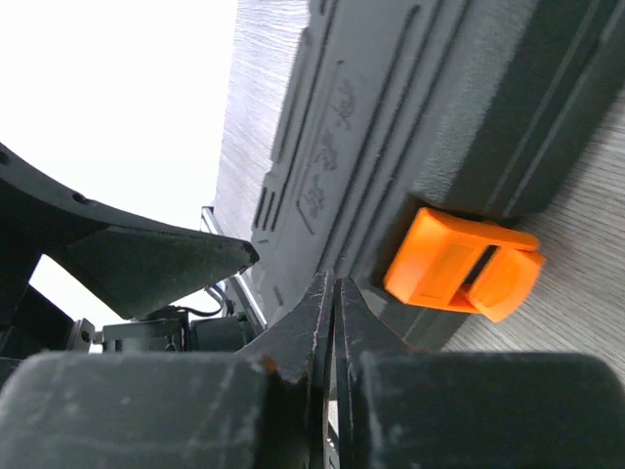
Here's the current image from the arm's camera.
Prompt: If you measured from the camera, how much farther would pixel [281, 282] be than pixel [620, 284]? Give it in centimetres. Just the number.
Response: 10.4

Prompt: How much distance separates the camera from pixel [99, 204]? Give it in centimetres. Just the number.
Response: 19.4

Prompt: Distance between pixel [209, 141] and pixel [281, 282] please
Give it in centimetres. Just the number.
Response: 50.1

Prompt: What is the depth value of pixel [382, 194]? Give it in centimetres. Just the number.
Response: 15.5

